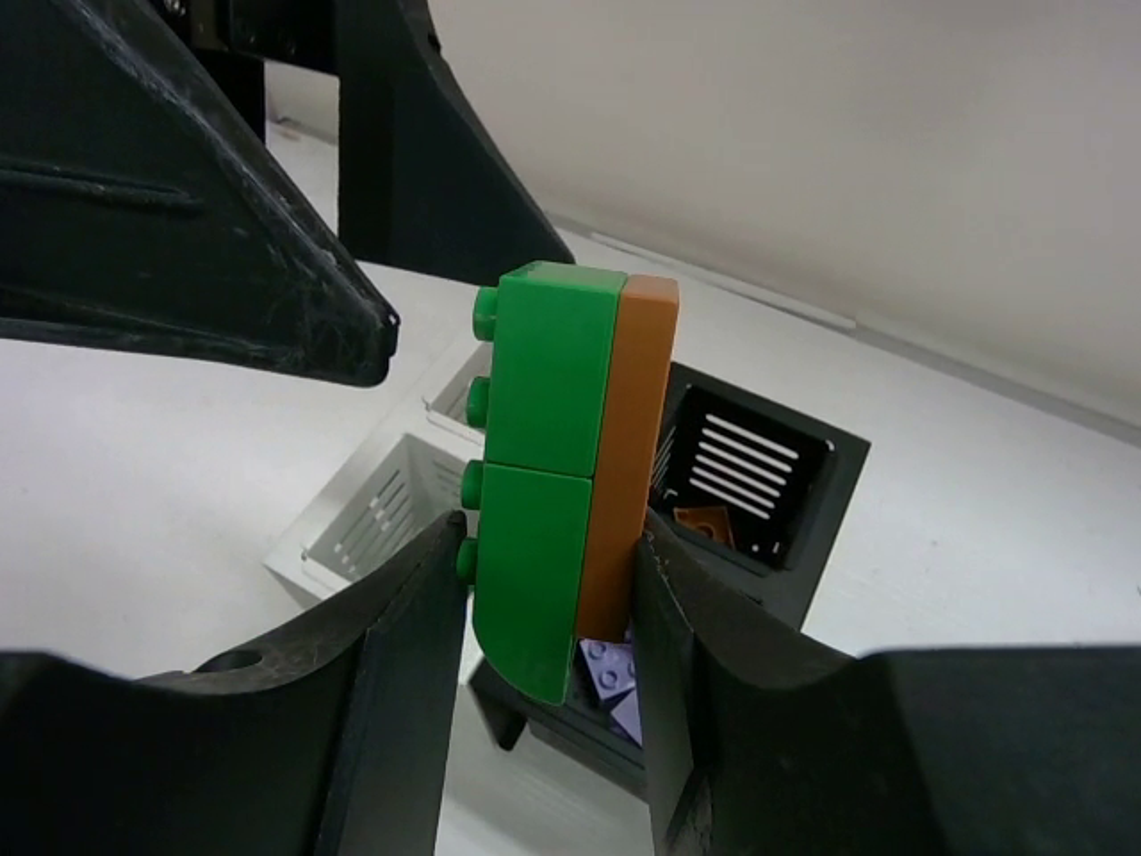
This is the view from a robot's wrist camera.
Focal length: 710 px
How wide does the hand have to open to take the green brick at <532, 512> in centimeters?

1.9

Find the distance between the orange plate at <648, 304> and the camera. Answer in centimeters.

10.9

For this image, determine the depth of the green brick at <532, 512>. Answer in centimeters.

12.4

